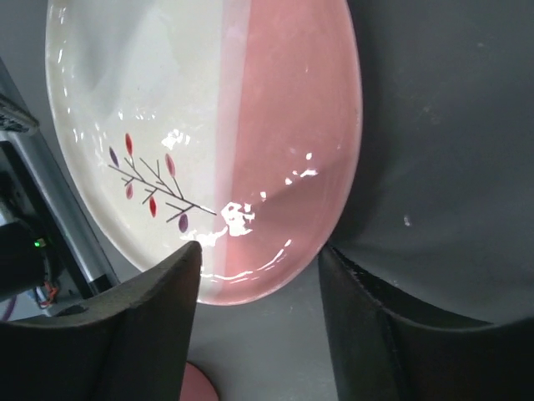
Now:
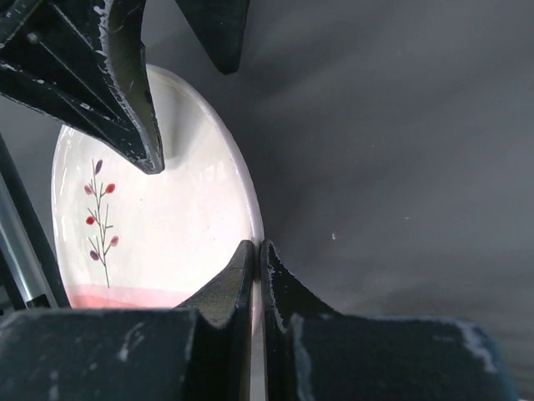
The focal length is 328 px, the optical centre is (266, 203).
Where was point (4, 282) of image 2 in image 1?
[71, 265]
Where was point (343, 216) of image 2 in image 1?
[420, 188]
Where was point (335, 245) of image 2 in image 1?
[409, 236]
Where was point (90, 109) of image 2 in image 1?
out of view
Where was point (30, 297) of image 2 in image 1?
[91, 279]
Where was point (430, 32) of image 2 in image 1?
out of view
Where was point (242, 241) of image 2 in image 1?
moved
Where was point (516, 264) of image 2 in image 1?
out of view
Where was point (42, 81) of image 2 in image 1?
moved
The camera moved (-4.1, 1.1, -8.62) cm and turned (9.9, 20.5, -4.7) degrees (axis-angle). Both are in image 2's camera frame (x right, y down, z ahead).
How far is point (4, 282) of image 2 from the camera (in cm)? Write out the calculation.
Match in image 1: (71, 265)
Lens distortion: small
Corrected for the turn = (71, 265) rotated by (-9.9, -20.5, 4.7) degrees = (-174, 334)
Parallax in x = -174 - 4 = -178 px
Pixels from centre = -174 - 266 = -440 px
Depth = (focal length · move right - pixels from centre · move ahead) / parallax = (328 · (-4.1) - (-440) · (-8.62)) / (-178) = (-1344.8 - 3792.8) / (-178) = -5137.6 / (-178) = 28.9 cm
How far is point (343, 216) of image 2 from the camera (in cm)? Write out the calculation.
Match in image 1: (420, 188)
Lens distortion: small
Corrected for the turn = (420, 188) rotated by (-9.9, -20.5, 4.7) degrees = (292, 251)
Parallax in x = 292 - 343 = -51 px
Pixels from centre = 292 - 266 = 26 px
Depth = (focal length · move right - pixels from centre · move ahead) / parallax = (328 · (-4.1) - 26 · (-8.62)) / (-51) = (-1344.8 - (-224.12)) / (-51) = -1120.68 / (-51) = 22.0 cm
